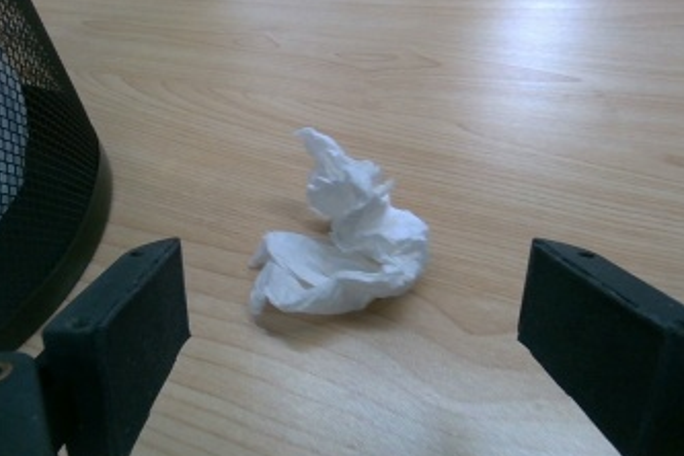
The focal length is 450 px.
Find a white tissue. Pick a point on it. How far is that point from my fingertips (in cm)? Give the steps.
Where the fingertips would meet: pixel (348, 264), depth ≈ 11.2 cm
White tissue: pixel (325, 276), depth ≈ 15.3 cm
Forward = object depth − fingertip depth = 15.3 − 11.2 = 4.1 cm
Right of the fingertips ≈ -0.5 cm
Down from the fingertips ≈ 0.7 cm
Straight-line distance = √(forward² + right² + down²) = √(4.1² + (-0.5)² + 0.7²) = 4.2 cm
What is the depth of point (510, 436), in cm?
13.3
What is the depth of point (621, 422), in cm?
7.2
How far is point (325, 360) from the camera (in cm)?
15.2
